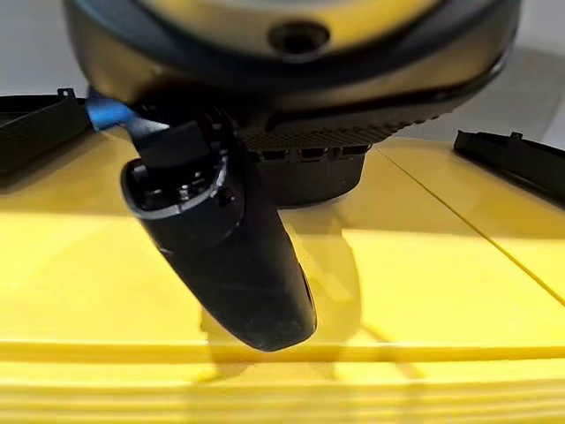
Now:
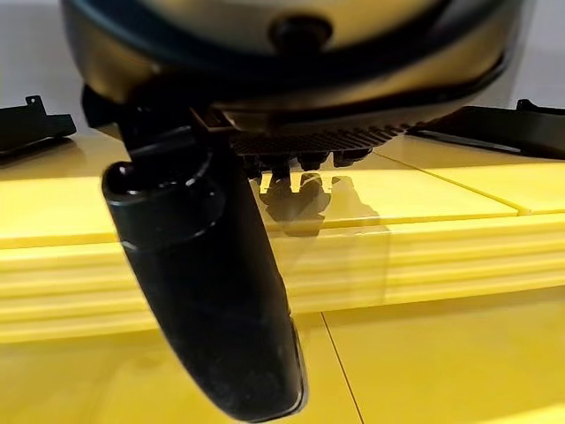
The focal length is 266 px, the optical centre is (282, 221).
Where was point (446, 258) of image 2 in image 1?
[542, 410]
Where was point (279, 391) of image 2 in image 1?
on the gripper
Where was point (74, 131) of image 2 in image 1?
hidden
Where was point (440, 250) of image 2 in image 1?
[540, 404]
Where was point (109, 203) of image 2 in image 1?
on the gripper
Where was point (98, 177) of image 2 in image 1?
hidden
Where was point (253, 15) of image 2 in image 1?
on the gripper
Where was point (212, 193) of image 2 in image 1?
on the gripper
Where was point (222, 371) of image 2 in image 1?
on the gripper
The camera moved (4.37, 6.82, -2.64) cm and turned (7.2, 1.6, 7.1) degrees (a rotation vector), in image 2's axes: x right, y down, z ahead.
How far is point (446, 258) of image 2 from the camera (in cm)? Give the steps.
In image 1: (542, 410)
Lens distortion: too large to triangulate
Estimated depth ≈ 14.0 cm
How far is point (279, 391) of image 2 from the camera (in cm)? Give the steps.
In image 1: it moves with the camera, so can't triangulate
Estimated depth ≈ 8.3 cm
